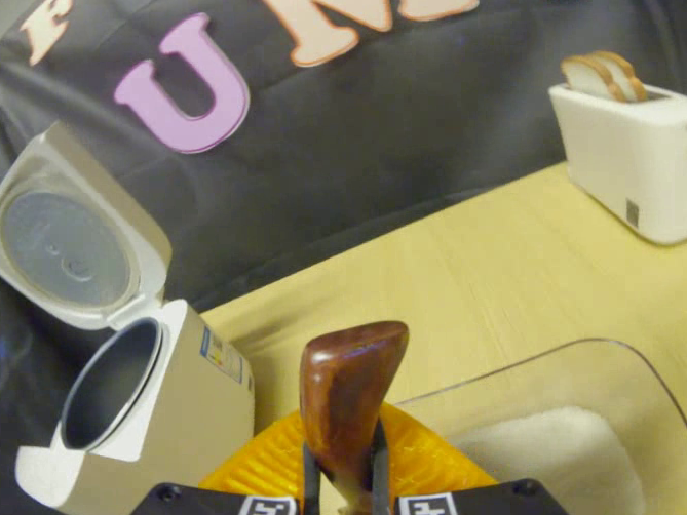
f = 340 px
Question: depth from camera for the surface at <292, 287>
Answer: 543 mm

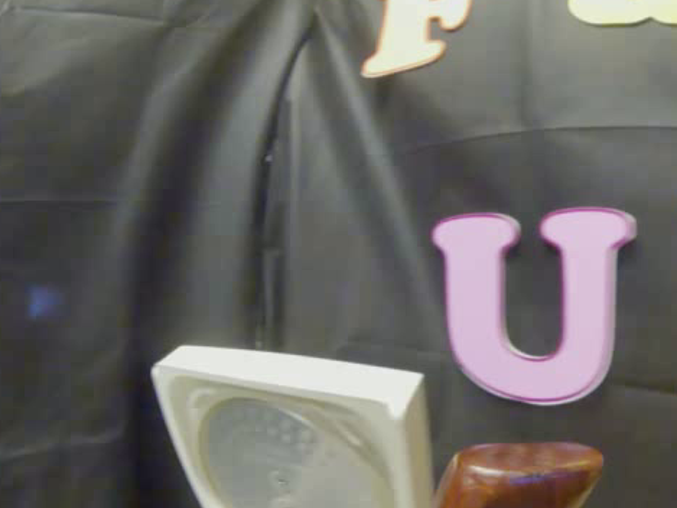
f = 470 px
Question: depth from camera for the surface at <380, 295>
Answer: 717 mm

